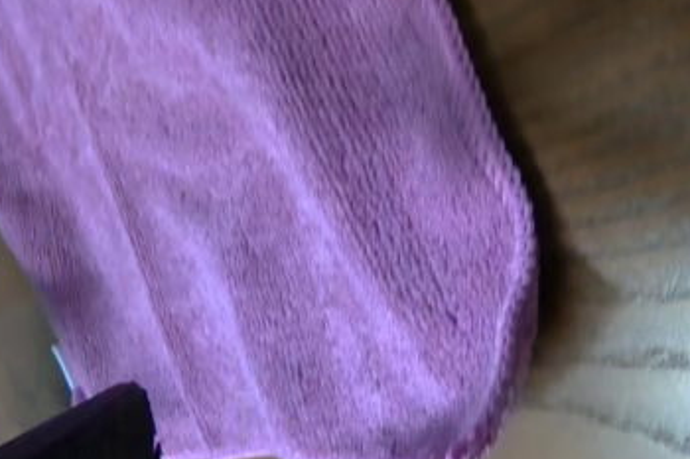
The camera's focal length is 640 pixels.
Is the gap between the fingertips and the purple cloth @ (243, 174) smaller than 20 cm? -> Yes.
